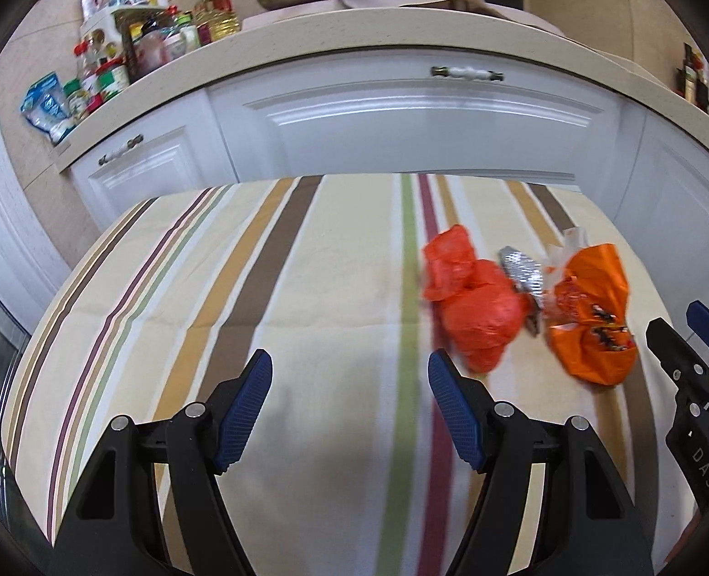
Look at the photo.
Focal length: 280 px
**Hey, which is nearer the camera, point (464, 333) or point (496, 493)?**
Point (496, 493).

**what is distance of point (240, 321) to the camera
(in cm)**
Approximately 19.4 cm.

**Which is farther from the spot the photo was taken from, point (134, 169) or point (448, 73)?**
Point (134, 169).

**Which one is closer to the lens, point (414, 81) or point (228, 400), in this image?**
Point (228, 400).

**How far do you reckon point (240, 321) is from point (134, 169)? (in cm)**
Approximately 44.8 cm.

